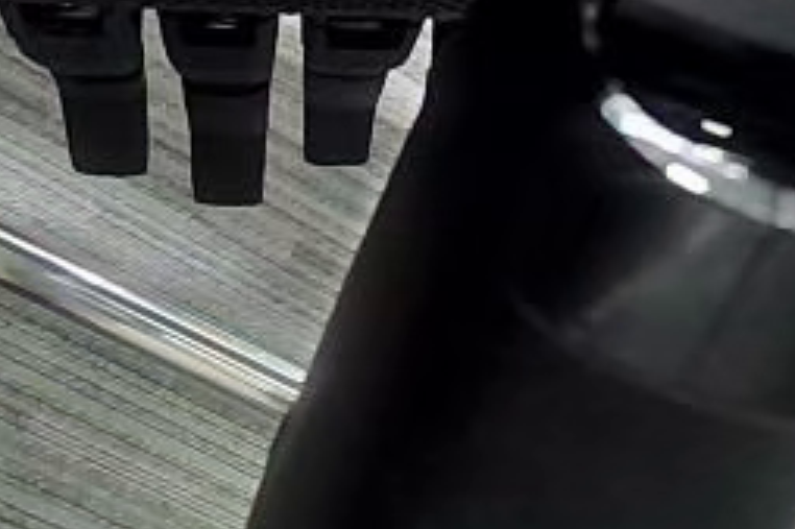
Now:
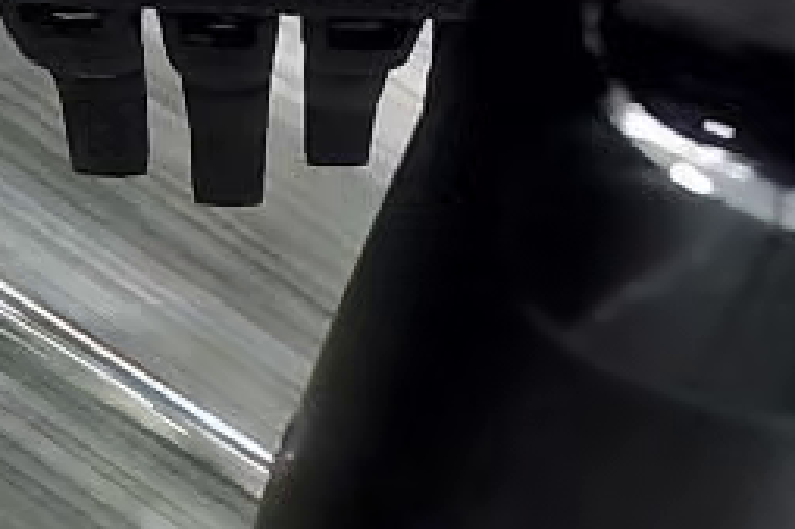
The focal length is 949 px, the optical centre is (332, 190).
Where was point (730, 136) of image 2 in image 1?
on the gripper
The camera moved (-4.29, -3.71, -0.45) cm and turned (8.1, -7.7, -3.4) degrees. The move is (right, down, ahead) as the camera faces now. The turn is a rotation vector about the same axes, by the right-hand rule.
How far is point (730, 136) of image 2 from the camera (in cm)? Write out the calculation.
In image 1: it moves with the camera, so can't triangulate
Depth by eye ≈ 5.4 cm
